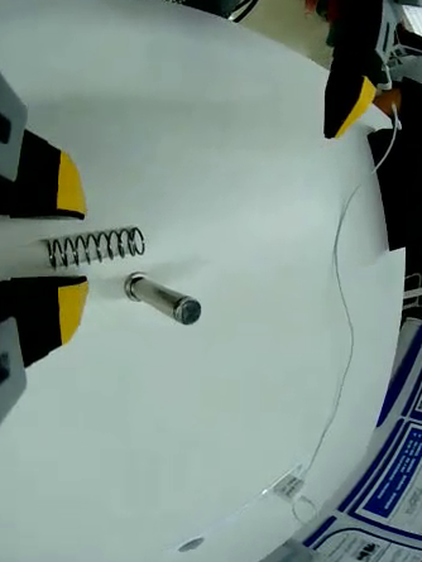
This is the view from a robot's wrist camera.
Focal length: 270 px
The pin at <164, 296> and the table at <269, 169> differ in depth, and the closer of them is the pin.
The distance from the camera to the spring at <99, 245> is 13.3 centimetres.
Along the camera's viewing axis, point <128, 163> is 13.5 centimetres out.
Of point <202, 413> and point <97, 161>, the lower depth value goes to point <97, 161>.
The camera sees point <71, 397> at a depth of 13.3 centimetres.
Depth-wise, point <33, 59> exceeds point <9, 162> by 3.4 centimetres.
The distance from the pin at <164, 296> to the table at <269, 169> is 14.9 centimetres.
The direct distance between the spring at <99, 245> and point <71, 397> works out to 9.2 centimetres.
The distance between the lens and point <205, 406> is 19.7 centimetres.
